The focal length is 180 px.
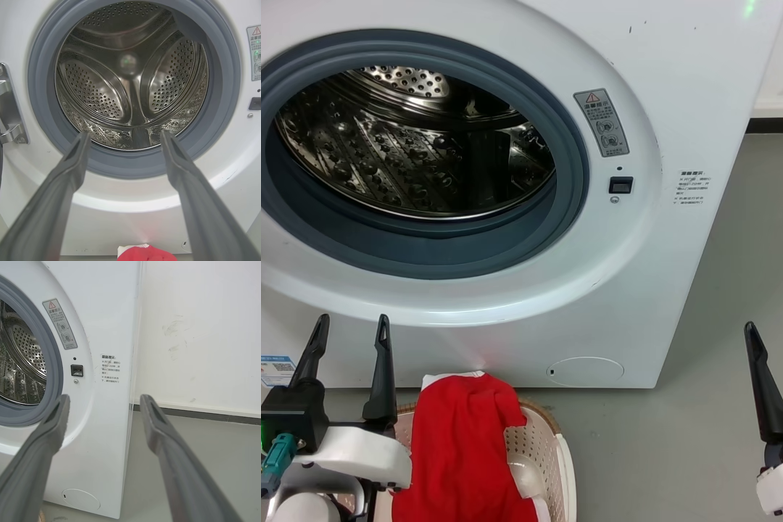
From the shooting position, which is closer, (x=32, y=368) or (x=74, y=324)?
(x=74, y=324)

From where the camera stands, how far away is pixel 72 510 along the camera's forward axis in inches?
21.25

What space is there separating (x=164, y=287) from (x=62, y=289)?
63.1cm

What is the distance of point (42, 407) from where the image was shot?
35.8 centimetres

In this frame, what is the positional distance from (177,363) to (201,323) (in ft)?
0.644

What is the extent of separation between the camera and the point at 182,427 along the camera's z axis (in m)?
0.951

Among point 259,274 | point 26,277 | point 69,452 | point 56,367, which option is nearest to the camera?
point 26,277

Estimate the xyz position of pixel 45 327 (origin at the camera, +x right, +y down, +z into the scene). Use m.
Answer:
(-0.143, -0.109, 0.282)

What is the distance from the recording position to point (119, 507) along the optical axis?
0.490 m

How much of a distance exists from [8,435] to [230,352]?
36.13 inches

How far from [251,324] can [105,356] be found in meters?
0.769

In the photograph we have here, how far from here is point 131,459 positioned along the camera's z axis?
747 millimetres

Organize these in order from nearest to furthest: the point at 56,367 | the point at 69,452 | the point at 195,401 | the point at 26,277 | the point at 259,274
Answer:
the point at 26,277 < the point at 56,367 < the point at 69,452 < the point at 259,274 < the point at 195,401

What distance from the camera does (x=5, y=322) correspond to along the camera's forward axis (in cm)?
66.9

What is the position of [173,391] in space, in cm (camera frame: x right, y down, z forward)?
(22.0, 0.0, 97.5)

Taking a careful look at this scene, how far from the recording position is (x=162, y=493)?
637 millimetres

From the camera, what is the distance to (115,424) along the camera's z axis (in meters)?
0.343

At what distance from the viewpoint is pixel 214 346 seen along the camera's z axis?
0.848 m

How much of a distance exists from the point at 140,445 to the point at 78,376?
0.592 metres

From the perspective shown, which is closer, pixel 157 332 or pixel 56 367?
pixel 56 367

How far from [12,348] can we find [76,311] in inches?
25.57

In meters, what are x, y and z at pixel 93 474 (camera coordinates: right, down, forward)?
(-0.092, 0.203, 0.427)

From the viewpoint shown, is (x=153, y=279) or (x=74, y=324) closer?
(x=74, y=324)
